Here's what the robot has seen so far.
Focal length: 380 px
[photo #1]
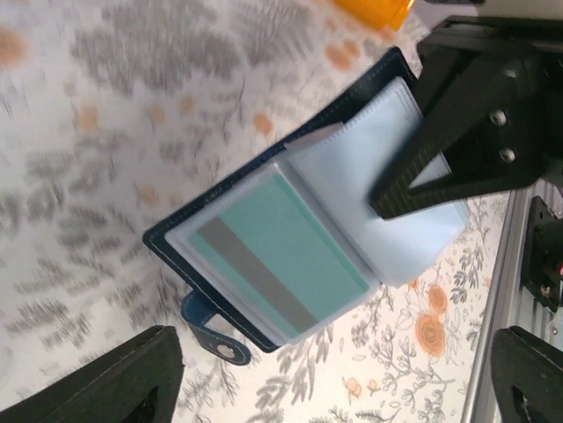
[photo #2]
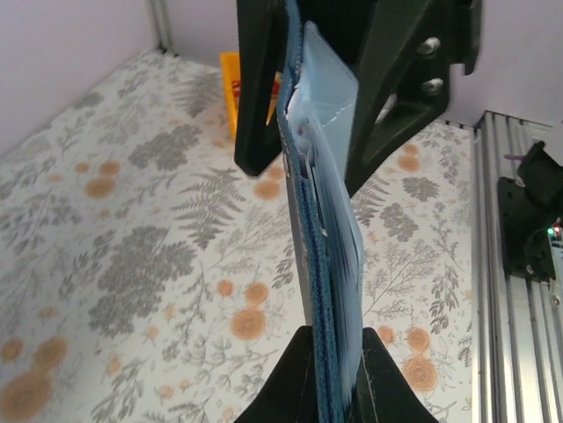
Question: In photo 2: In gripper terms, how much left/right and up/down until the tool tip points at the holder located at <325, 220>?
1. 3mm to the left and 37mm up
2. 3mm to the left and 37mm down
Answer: 1

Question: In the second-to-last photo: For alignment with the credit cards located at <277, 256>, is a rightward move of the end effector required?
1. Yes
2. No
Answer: 2

